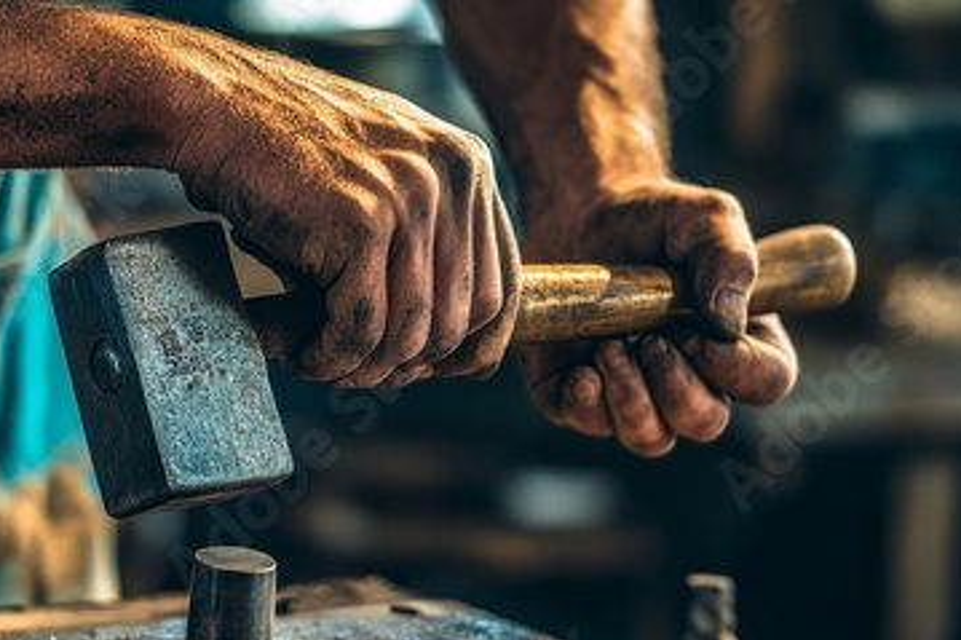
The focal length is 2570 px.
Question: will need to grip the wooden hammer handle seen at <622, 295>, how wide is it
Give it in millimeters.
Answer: 32 millimeters

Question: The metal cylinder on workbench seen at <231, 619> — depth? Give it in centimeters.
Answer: 117.7 centimeters

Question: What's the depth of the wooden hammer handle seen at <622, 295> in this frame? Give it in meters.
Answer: 1.288 meters

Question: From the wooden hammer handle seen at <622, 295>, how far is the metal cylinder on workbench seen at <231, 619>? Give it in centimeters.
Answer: 26.7 centimeters

